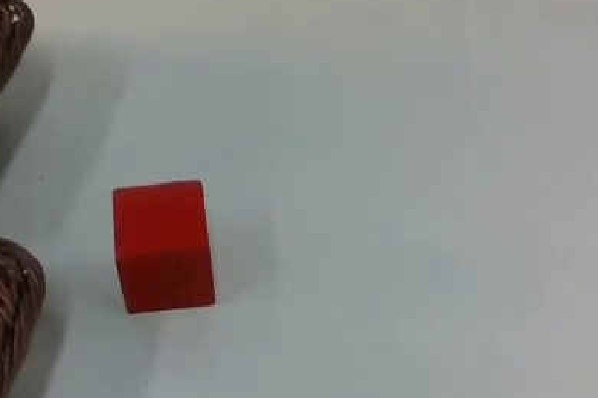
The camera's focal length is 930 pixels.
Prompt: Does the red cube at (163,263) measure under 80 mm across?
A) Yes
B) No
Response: A) Yes

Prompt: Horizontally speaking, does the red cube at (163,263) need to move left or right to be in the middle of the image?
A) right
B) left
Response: A) right

